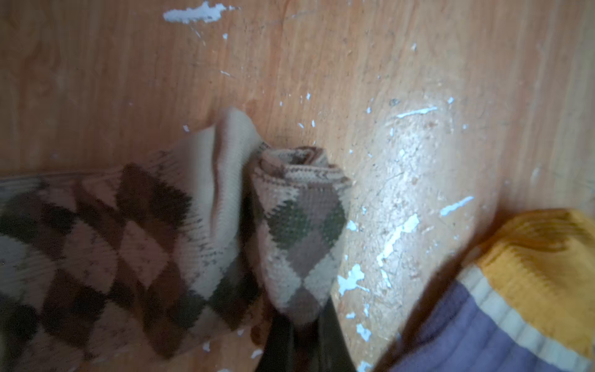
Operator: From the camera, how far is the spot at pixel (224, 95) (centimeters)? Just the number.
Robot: 10.2
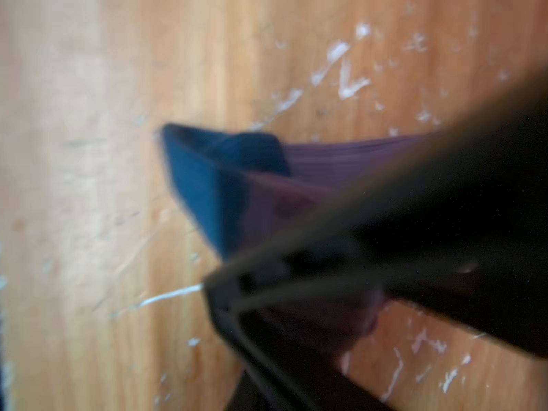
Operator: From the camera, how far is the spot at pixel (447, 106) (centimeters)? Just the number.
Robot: 12.3
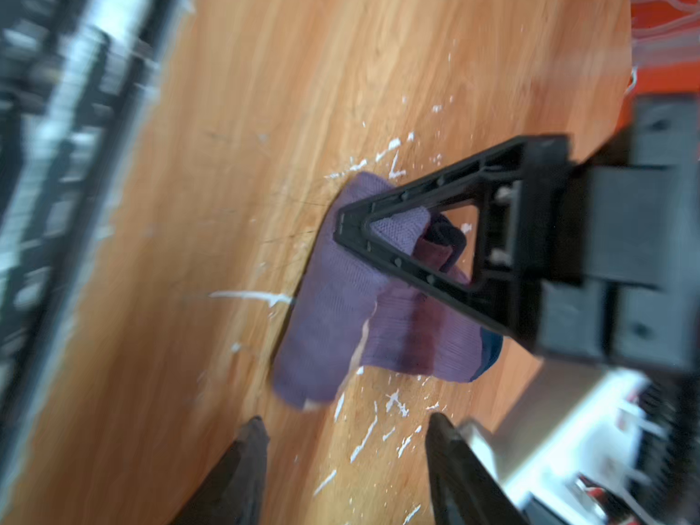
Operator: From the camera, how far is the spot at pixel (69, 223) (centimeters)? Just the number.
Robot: 9.1
